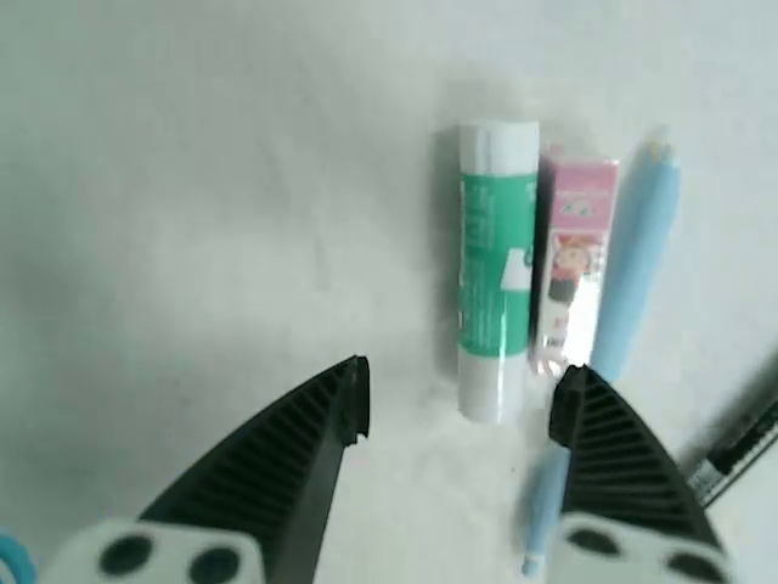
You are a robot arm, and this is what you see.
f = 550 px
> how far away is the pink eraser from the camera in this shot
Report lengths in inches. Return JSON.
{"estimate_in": 6.1}
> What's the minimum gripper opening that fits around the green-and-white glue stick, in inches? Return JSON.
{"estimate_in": 0.8}
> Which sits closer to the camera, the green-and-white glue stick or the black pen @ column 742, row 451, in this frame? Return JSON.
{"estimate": "green-and-white glue stick"}
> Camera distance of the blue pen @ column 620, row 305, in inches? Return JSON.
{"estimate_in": 6.6}
